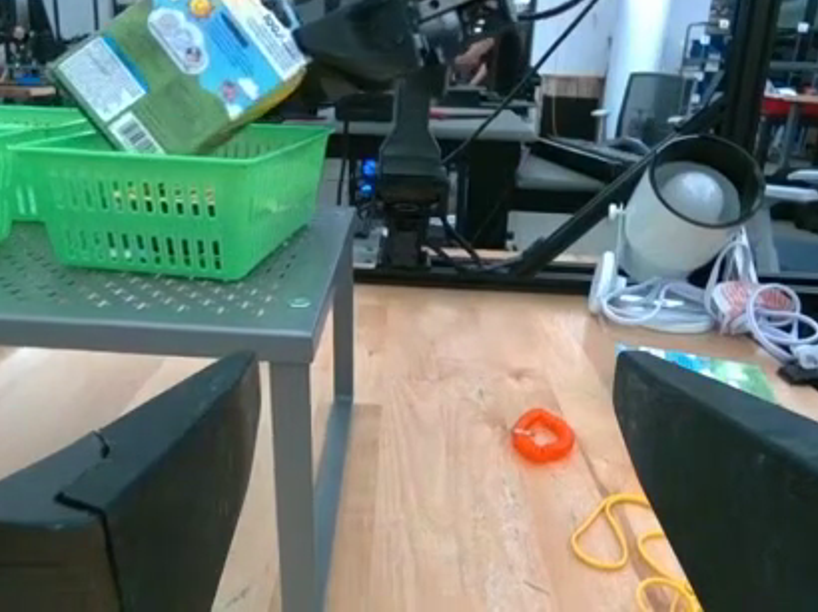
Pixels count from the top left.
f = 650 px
**Question:** Is the closest approach of the TCP's axis to the green bin at (186, 216) within 0.04 meters? Yes or no?
**Answer:** No.

**Question:** side-to-side offset of the yellow-green crayon box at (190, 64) from fingertips
**Answer:** Left: 0.10 meters.

**Question:** Forward distance along the gripper's pointing direction, fingertips to the green bin at (186, 216)?
**Answer:** About 0.18 meters.

**Question:** What is the depth gap between the gripper fingertips and the yellow-green crayon box, along the approach direction only?
**Answer:** About 0.23 meters.

